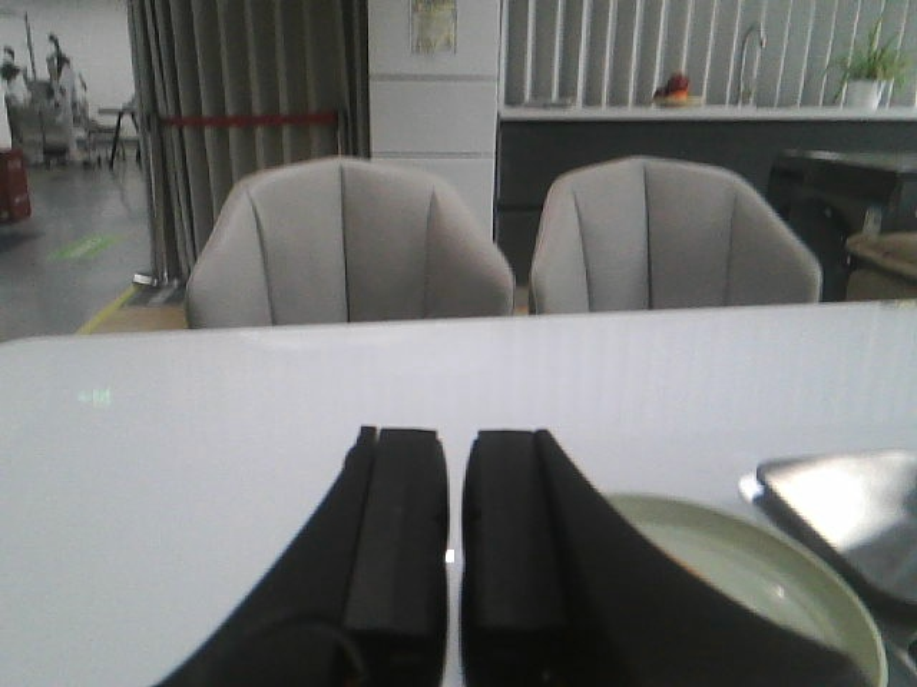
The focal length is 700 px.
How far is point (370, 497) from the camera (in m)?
0.092
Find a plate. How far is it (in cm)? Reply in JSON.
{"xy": [752, 564], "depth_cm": 41.5}
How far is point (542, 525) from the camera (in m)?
0.090
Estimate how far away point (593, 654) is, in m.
0.067
